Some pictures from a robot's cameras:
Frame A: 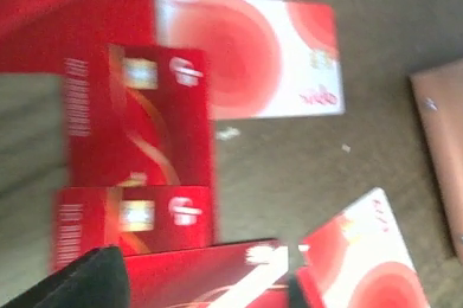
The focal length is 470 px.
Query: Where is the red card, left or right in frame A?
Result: left
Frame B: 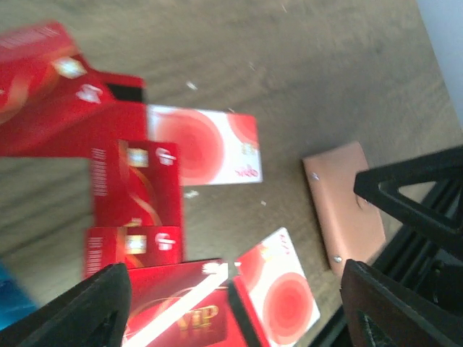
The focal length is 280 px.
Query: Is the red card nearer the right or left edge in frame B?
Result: left
